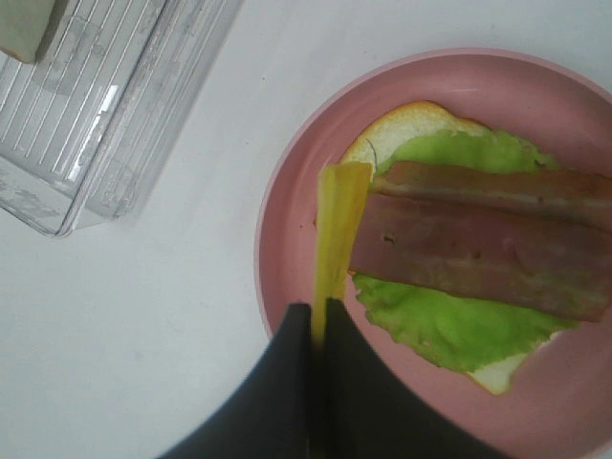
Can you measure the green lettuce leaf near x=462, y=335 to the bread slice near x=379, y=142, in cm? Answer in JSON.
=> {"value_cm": 10.4}
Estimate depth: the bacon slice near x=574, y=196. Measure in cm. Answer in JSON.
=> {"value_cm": 22.1}
